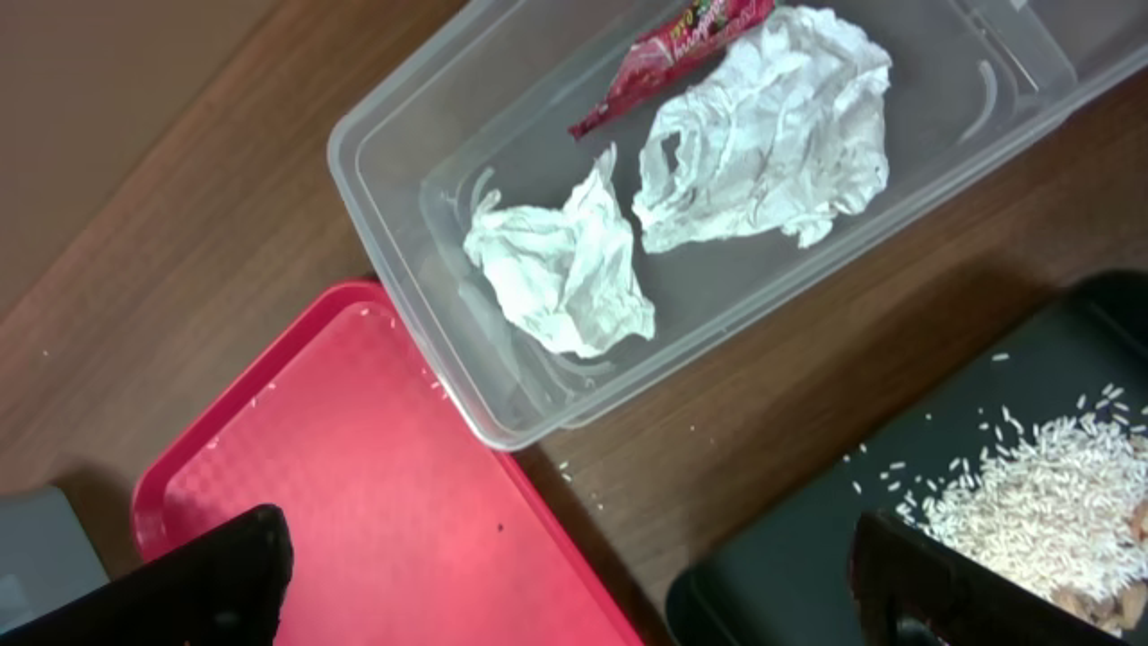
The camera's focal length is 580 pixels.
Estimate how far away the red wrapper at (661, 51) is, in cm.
32.3
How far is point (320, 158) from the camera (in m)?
0.415
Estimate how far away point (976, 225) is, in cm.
29.1
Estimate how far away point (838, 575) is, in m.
0.304
